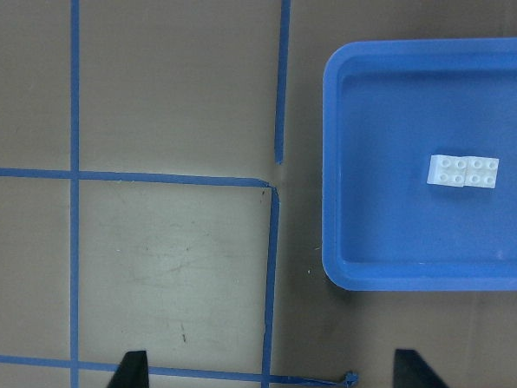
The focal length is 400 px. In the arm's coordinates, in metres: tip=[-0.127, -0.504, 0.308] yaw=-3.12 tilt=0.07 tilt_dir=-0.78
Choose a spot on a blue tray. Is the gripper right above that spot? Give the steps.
Blue tray: pixel (406, 101)
Spot straight below the gripper: (267, 240)
Offset right in the picture ≈ 0.158 m
Offset up in the picture ≈ 0.155 m
Picture right, in the arm's axes = (cos(yaw), sin(yaw)) = (cos(-3.12), sin(-3.12)) = (-1.000, -0.022)
Picture up, in the arm's axes = (-sin(yaw), cos(yaw)) = (0.022, -1.000)
Move = offset right × picture right + offset up × picture up = 0.158 × (-1.000, -0.022) + 0.155 × (0.022, -1.000) = (-0.155, -0.158) m
Target = tip + move = (-0.127, -0.504) + (-0.155, -0.158) = (-0.282, -0.662) m
Distance to move = √((-0.155)² + (-0.158)²) = 0.221 m
Lined up (within 0.02 m)? 0.221 ≥ 0.02, so no
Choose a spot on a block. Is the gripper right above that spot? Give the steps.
Block: pixel (448, 169)
Spot straight below the gripper: (267, 240)
Offset right in the picture ≈ 0.199 m
Offset up in the picture ≈ 0.078 m
Picture right, in the arm's axes = (cos(yaw), sin(yaw)) = (cos(-3.12), sin(-3.12)) = (-1.000, -0.022)
Picture up, in the arm's axes = (-sin(yaw), cos(yaw)) = (0.022, -1.000)
Move = offset right × picture right + offset up × picture up = 0.199 × (-1.000, -0.022) + 0.078 × (0.022, -1.000) = (-0.197, -0.082) m
Target = tip + move = (-0.127, -0.504) + (-0.197, -0.082) = (-0.324, -0.586) m
Distance to move = √((-0.197)² + (-0.082)²) = 0.213 m
Lined up (within 0.02 m)? 0.213 ≥ 0.02, so no
